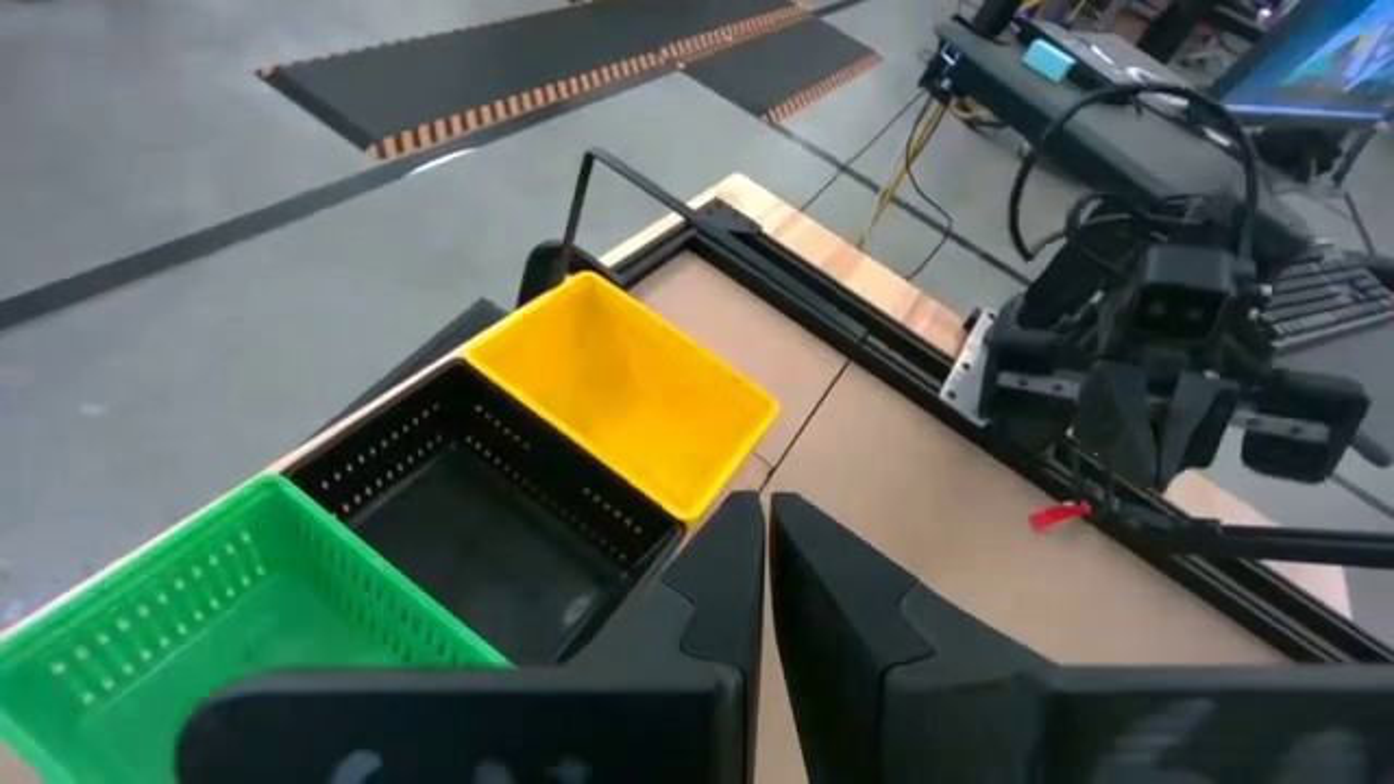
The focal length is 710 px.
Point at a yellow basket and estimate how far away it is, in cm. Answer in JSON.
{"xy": [645, 399], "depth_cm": 50.1}
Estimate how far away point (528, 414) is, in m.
0.389
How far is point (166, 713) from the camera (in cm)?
30.1
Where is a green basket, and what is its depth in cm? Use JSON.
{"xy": [258, 595], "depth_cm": 33.9}
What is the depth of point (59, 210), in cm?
146.9
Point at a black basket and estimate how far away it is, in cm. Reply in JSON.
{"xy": [495, 512], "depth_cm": 41.4}
